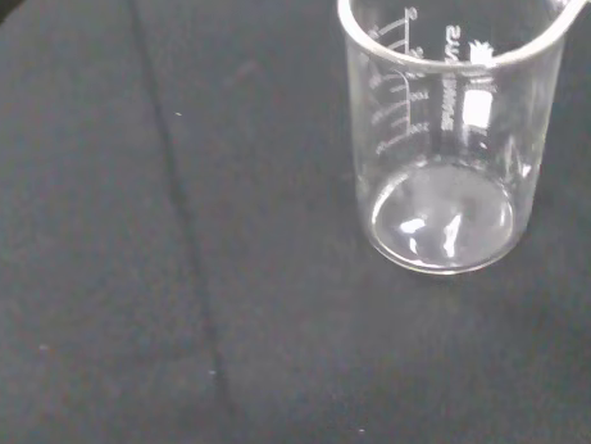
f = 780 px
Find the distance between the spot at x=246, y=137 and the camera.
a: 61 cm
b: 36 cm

b

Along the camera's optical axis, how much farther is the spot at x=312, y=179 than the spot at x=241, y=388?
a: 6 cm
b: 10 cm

a

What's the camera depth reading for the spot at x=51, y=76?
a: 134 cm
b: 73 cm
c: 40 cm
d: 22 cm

c

